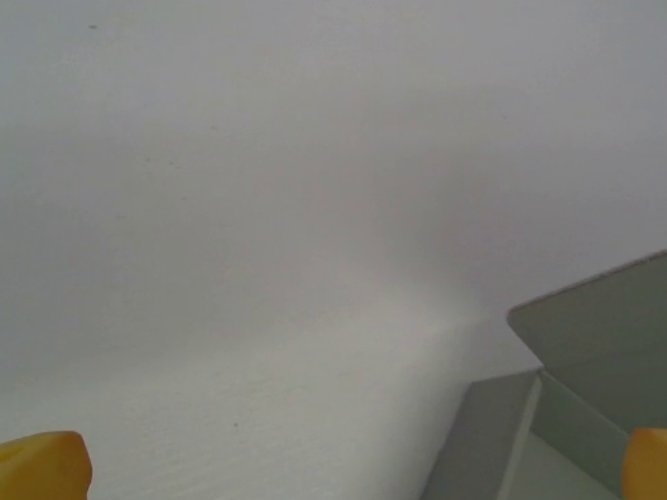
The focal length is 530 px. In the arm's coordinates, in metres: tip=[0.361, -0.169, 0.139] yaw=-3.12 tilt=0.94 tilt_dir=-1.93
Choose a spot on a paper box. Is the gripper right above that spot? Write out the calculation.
Paper box: pixel (611, 383)
Spot straight below the gripper: (197, 471)
Gap right in the image ≈ 0.140 m
Gap up in the image ≈ 0.031 m
Image right, in the arm's axes = (cos(yaw), sin(yaw)) = (cos(-3.12), sin(-3.12)) = (-1.000, -0.022)
Image up, in the arm's axes = (-sin(yaw), cos(yaw)) = (0.022, -1.000)
Move = gap right × image right + gap up × image up = 0.140 × (-1.000, -0.022) + 0.031 × (0.022, -1.000) = (-0.139, -0.034) m
Goal = tip + move = (0.361, -0.169) + (-0.139, -0.034) = (0.222, -0.203) m
Distance to move = √((-0.139)² + (-0.034)²) = 0.143 m
Lined up (within 0.02 m)? 0.143 ≥ 0.02, so no
